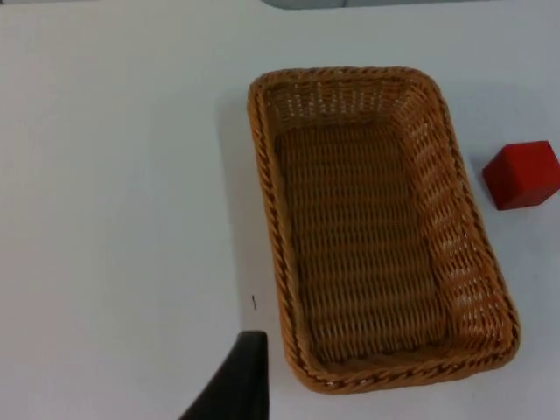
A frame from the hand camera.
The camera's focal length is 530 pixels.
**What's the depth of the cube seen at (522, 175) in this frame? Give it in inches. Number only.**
19.9

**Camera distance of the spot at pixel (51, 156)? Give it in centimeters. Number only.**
49.3

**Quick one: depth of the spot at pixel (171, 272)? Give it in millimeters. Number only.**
459

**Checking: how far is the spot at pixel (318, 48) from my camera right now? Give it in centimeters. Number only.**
60.7

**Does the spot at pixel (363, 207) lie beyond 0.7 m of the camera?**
no

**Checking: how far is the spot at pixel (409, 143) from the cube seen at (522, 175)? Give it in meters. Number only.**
0.108

